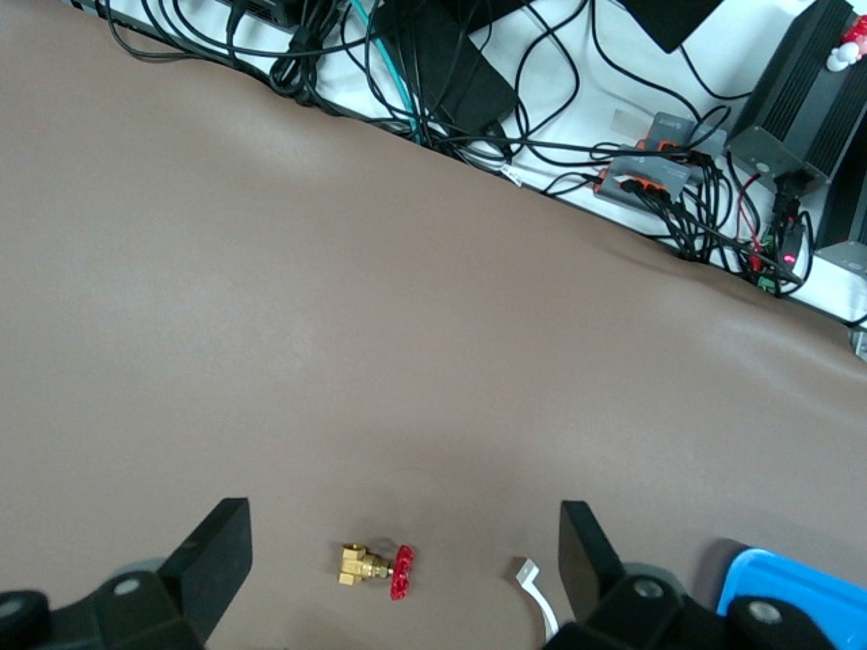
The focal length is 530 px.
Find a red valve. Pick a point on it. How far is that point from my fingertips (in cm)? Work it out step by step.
Where the fingertips would meet: at (404, 529), depth: about 16.4 cm
Red valve: at (404, 558), depth: about 52.1 cm
Forward = object depth - fingertip depth = 52.1 - 16.4 = 35.7 cm
Right of the fingertips: about -2.3 cm
Down from the fingertips: about 16.5 cm
Straight-line distance = sqrt(forward^2 + right^2 + down^2) = sqrt(35.7^2 + (-2.3)^2 + 16.5^2) = 39.4 cm
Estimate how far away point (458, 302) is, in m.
0.60
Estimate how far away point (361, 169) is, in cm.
60.0
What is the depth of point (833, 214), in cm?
67.0
